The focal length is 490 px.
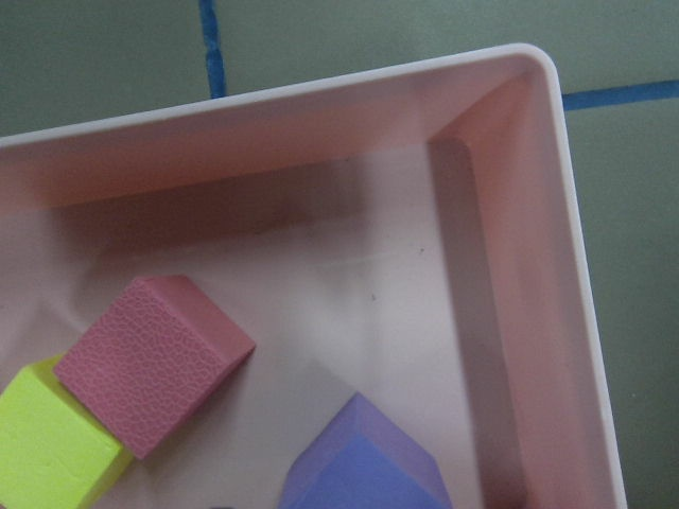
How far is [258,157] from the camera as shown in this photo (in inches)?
10.50

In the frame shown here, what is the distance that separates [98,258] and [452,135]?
224 millimetres

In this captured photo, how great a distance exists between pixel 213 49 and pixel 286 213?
11.0cm

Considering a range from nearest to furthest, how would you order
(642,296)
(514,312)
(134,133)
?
1. (134,133)
2. (514,312)
3. (642,296)

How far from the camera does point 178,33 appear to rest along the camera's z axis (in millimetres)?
299

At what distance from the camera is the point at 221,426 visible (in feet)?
0.964

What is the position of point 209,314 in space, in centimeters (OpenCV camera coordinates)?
(-7.3, 3.4, 27.1)

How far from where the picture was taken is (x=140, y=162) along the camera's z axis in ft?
0.805

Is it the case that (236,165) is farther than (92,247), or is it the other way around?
(92,247)

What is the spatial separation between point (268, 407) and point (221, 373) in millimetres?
70

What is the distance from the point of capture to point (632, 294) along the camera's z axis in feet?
0.942

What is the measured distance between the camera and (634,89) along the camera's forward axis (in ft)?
0.946

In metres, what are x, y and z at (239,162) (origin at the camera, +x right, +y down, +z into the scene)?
(-0.056, -0.050, 0.272)

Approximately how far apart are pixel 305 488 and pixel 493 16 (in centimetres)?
28.1

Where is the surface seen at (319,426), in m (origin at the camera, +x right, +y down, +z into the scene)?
(-0.012, 0.103, 0.291)

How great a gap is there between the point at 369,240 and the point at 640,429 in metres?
0.193

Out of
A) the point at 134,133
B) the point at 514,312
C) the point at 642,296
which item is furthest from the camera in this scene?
the point at 642,296

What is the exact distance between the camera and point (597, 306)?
0.288 metres

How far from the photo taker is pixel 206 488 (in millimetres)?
294

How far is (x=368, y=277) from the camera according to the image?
11.46 inches

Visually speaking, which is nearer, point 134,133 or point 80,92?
point 134,133

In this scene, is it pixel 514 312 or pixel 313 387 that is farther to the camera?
pixel 313 387

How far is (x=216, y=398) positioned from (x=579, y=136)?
0.872 feet
